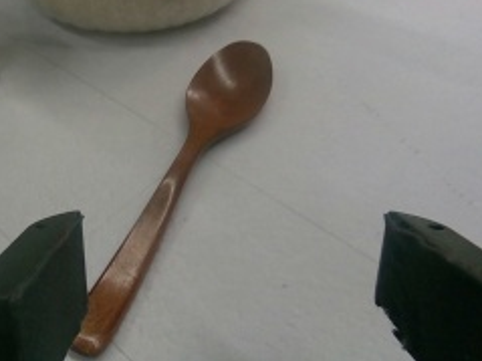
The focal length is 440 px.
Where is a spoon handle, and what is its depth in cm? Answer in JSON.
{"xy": [113, 289], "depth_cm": 16.6}
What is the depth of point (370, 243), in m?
0.184
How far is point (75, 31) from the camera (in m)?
0.287
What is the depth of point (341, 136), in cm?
22.3
